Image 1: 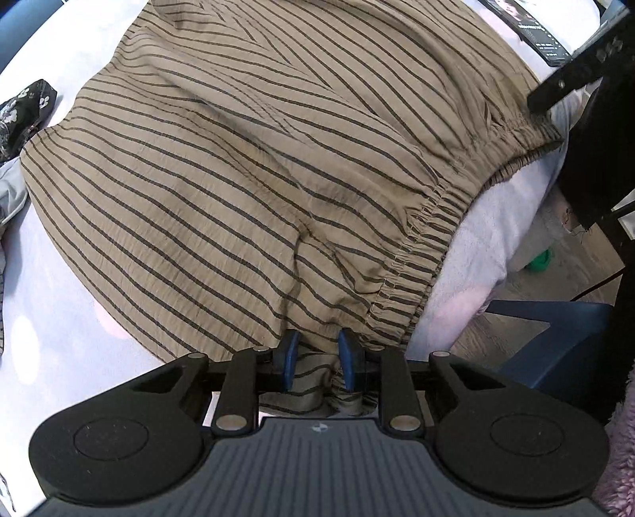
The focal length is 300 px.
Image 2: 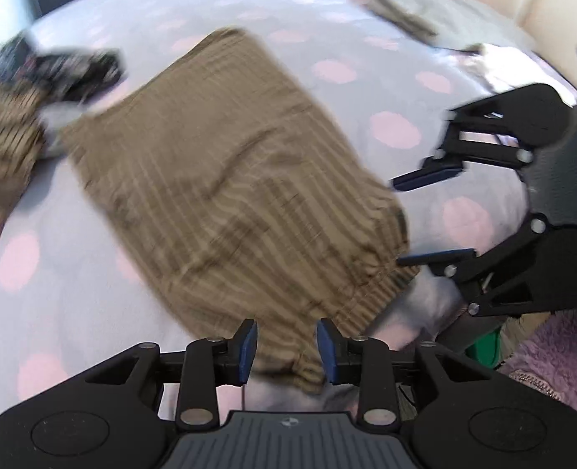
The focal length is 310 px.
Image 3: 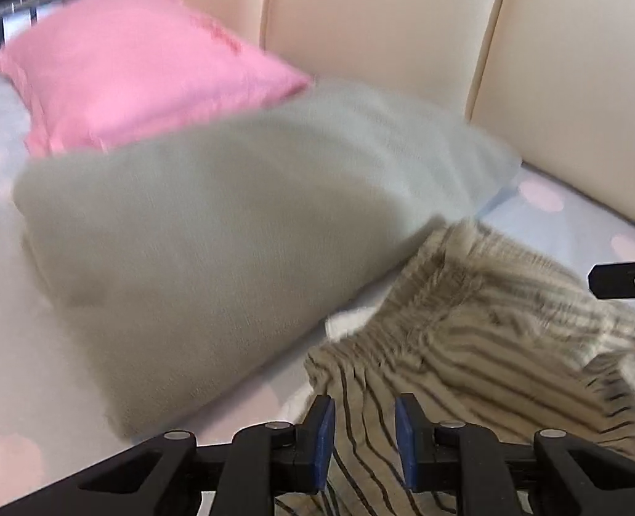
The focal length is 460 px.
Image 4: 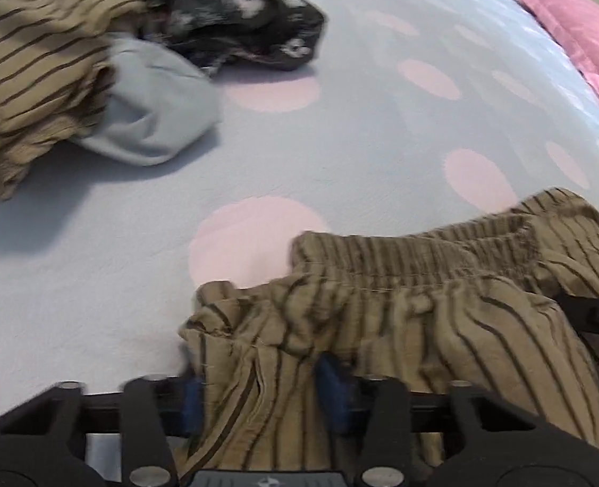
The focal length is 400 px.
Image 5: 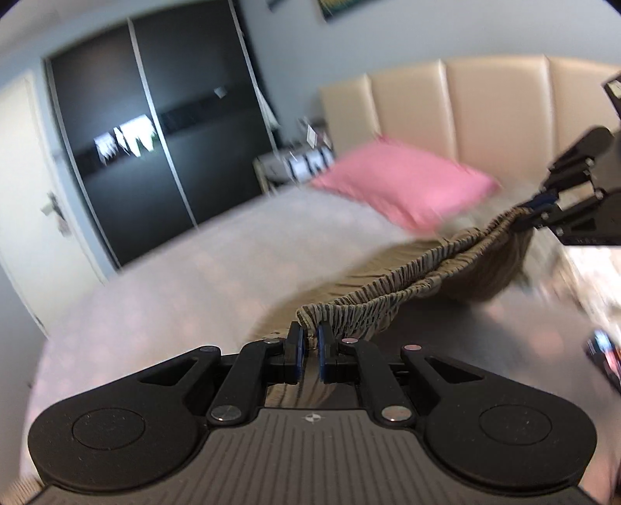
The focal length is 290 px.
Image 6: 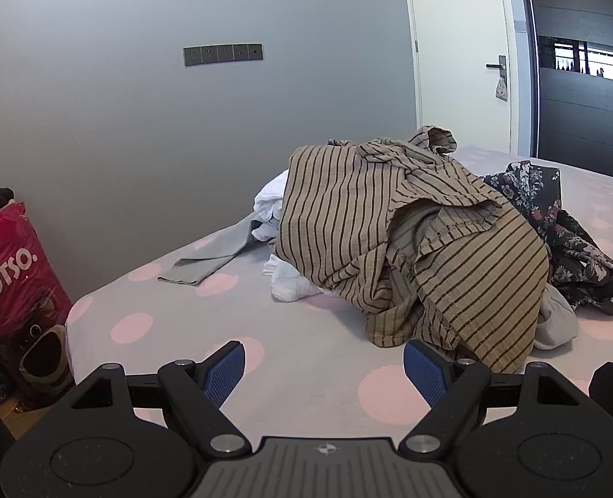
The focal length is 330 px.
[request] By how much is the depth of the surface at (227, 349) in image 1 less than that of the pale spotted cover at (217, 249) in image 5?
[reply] 92.7cm
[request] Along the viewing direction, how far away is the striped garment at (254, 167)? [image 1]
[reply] roughly 16.4cm
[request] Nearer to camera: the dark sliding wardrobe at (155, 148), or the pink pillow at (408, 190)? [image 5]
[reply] the pink pillow
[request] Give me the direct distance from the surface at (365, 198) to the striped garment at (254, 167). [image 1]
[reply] roughly 6.8cm
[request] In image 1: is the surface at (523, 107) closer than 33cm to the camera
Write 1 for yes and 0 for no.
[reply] 1
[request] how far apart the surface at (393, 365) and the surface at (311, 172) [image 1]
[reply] roughly 10.3cm
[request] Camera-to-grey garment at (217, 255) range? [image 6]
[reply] roughly 56.2cm
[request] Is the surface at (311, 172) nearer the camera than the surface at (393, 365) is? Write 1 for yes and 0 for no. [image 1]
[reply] 0
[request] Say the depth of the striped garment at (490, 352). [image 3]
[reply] roughly 24.2cm
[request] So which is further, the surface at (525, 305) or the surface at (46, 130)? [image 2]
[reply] the surface at (46, 130)
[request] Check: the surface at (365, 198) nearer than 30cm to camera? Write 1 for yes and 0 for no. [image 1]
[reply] 1
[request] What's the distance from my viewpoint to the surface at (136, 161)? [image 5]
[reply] roughly 187.9cm
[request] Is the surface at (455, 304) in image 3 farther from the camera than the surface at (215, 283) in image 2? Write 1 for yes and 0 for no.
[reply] 1
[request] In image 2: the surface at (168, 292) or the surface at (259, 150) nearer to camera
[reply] the surface at (168, 292)
